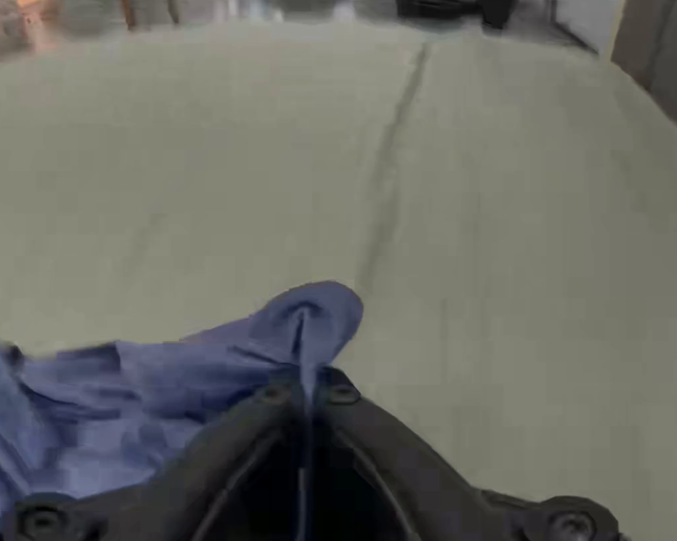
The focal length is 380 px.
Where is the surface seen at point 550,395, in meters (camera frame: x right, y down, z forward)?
(0.144, 0.089, 0.225)

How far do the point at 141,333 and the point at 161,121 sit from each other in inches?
11.47

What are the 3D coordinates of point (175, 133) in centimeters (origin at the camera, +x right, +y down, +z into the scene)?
(-18.7, -15.4, 38.6)

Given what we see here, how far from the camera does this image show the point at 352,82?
18.34 inches

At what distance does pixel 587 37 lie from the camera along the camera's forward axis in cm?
186.1

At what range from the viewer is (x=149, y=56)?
0.543 meters

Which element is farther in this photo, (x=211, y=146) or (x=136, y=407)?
(x=211, y=146)

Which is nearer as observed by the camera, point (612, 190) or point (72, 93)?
point (612, 190)

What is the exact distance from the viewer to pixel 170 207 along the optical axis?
0.316 metres

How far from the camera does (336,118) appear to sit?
407 mm

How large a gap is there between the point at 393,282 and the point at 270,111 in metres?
0.268

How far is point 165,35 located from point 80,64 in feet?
0.624

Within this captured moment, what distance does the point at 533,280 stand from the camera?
0.919 feet

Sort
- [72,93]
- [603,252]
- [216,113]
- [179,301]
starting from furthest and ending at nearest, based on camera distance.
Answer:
[72,93] > [216,113] > [603,252] > [179,301]

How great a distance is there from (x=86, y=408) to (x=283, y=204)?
0.737 feet

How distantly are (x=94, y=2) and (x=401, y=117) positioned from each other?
5.143 m

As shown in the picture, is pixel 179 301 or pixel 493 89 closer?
pixel 179 301

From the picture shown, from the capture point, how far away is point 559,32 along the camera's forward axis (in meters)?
2.121

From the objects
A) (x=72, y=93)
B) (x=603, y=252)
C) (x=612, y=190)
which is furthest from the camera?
(x=72, y=93)

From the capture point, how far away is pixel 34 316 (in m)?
0.239

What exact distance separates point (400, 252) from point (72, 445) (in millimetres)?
255

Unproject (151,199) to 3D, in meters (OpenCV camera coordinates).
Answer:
(-0.175, -0.063, 0.321)

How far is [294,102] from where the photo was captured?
429mm
